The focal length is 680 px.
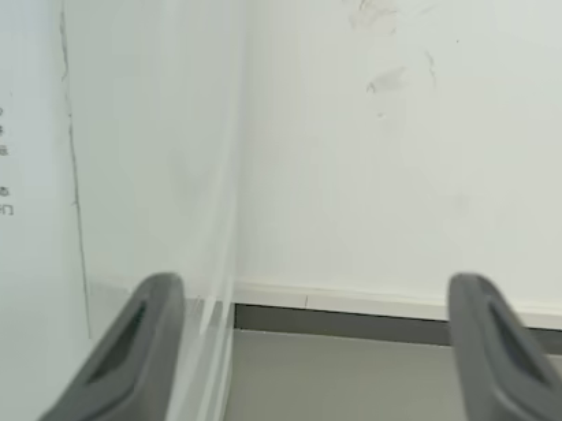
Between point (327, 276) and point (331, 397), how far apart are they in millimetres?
178

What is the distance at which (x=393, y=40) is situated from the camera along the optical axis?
82.1 cm

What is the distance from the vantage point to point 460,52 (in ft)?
2.69

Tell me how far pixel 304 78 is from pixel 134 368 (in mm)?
788

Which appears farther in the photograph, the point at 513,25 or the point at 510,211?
the point at 510,211

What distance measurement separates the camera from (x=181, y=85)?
1.254 feet

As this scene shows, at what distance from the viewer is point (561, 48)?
0.81m

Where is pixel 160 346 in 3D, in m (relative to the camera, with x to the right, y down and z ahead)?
(-0.017, 0.020, 0.096)

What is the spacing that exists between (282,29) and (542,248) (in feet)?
1.49

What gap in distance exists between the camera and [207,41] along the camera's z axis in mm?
460

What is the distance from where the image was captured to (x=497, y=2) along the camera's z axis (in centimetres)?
79.2

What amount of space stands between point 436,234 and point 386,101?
0.20 metres

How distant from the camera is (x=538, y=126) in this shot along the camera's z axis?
0.85 m

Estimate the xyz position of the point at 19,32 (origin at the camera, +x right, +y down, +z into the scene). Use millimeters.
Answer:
(-75, -51, 200)

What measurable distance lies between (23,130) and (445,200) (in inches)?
29.42

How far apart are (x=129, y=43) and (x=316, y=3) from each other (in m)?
0.58

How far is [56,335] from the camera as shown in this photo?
0.807 feet

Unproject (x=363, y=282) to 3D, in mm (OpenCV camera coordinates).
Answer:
(118, 103, 963)

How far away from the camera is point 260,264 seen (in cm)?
96.7
